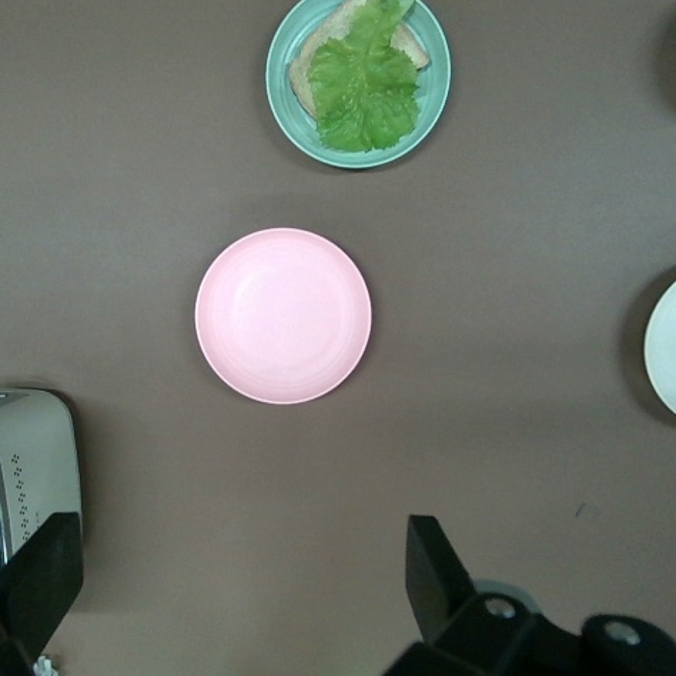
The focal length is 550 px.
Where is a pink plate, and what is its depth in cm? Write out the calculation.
Location: (281, 311)
Endpoints: (196, 315), (370, 315)
Apparent span = 370 - 196 = 174 px
Physical span ~ 19.8 cm
Distance from the camera = focal length * physical span / apparent span = 550 * 19.8 / 174 = 62.6 cm
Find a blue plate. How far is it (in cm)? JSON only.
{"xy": [434, 83], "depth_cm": 59.9}
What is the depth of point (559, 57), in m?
0.599
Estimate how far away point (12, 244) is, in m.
0.661
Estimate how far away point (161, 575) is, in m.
0.690
